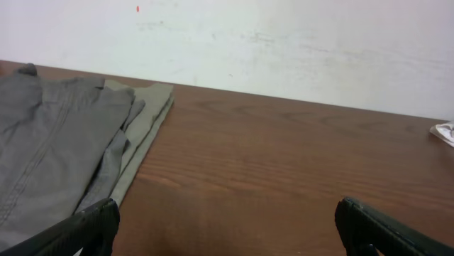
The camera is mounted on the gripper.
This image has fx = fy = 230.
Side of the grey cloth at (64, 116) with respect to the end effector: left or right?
left

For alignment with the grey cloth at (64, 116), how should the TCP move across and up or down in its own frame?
25.8 cm left, 6.9 cm down

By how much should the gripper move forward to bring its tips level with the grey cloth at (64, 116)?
about 25.7 cm

